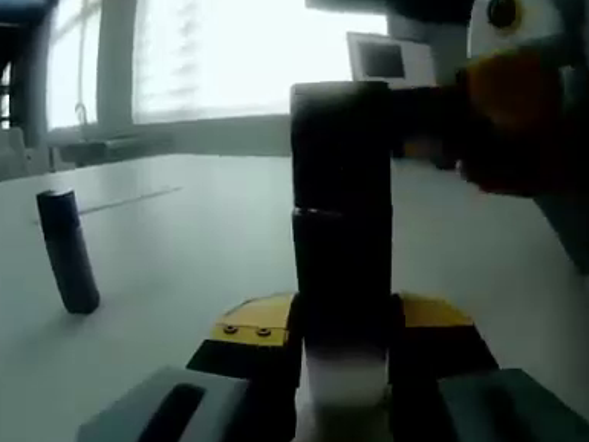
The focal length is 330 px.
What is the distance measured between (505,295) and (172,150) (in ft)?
6.505

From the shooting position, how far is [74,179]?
2.382ft

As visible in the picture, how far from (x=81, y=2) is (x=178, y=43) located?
2.035 m

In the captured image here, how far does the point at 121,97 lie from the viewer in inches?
81.99

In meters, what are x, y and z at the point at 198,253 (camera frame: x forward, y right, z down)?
(0.300, -0.092, 0.033)

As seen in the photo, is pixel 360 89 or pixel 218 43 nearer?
pixel 360 89

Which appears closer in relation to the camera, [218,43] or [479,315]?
[479,315]

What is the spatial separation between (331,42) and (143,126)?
144.6 centimetres

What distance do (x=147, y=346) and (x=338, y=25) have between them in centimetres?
137.6

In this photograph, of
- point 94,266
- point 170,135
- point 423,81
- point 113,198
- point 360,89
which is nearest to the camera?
point 360,89

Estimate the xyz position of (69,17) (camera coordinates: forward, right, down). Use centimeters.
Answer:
(245.5, -266.1, -206.1)

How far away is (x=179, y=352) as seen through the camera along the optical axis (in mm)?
163

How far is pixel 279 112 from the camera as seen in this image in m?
1.441

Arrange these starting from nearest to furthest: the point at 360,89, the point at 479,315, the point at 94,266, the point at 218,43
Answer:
the point at 360,89, the point at 479,315, the point at 94,266, the point at 218,43

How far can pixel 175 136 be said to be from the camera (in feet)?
6.055

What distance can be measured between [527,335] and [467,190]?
0.370 m

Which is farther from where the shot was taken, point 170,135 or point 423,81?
point 170,135

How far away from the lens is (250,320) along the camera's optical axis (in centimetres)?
10.2

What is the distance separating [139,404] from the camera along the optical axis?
6.0cm

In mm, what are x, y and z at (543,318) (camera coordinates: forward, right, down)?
(145, 143, 68)

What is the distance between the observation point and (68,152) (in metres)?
1.912

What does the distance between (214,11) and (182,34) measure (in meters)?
0.284

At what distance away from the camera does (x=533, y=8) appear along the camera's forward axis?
0.384ft
